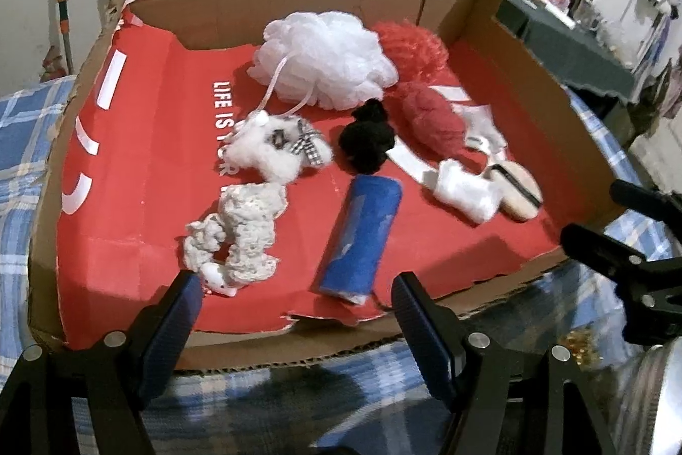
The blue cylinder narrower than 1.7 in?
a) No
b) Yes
b
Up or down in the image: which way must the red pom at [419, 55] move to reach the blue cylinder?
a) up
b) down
b
